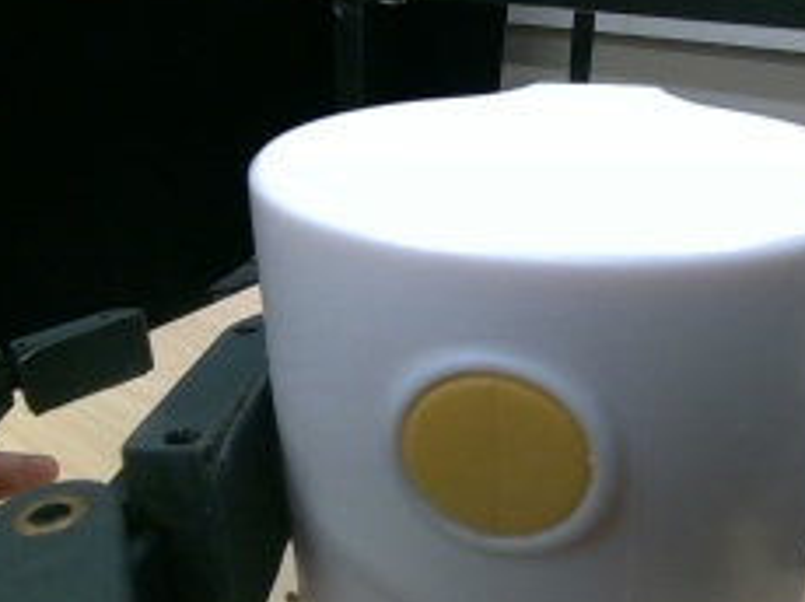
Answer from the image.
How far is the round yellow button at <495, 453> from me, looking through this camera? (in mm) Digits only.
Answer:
48
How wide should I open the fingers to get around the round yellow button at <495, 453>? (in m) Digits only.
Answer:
0.012
